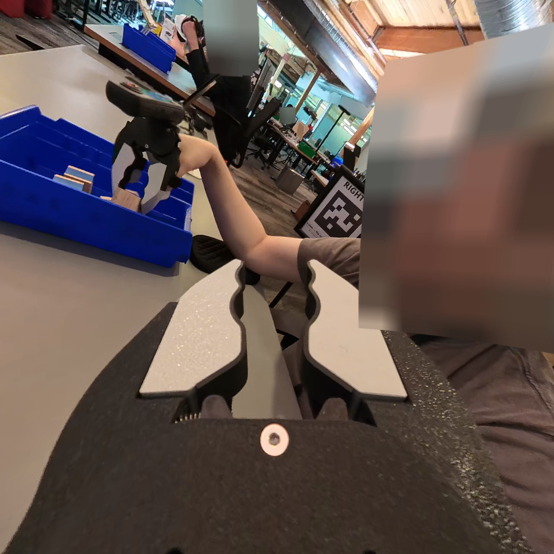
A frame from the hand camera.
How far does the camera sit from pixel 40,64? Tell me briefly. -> It's roughly 32.6 inches from the lens.
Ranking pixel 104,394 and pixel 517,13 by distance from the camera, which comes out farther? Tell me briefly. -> That would be pixel 517,13.
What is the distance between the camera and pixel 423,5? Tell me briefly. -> Its depth is about 141.2 inches.
